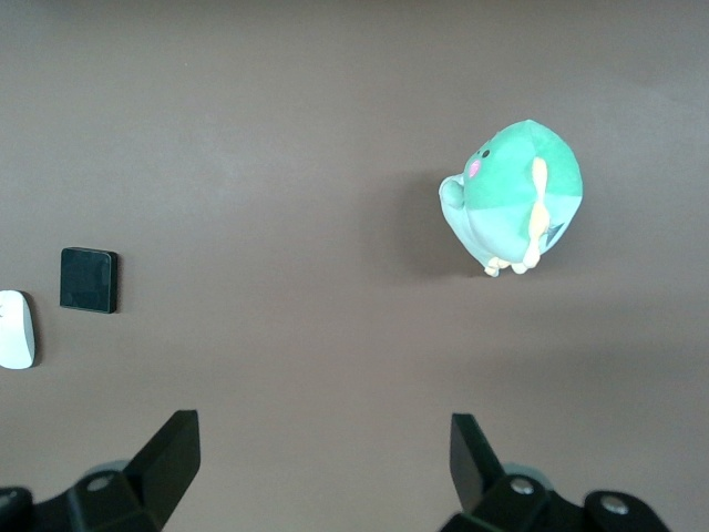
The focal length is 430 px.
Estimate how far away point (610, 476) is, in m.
0.56
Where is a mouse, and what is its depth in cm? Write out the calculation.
Position in the image: (17, 328)
Opposite edges: (18, 292), (18, 369)
Size in the image = 369 − 292 = 77 px
Physical size ≈ 11.3 cm
Depth = focal length × physical size / size in the image = 430 × 11.3 / 77 = 63.1 cm
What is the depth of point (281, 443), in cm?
59.7
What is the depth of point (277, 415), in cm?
59.3
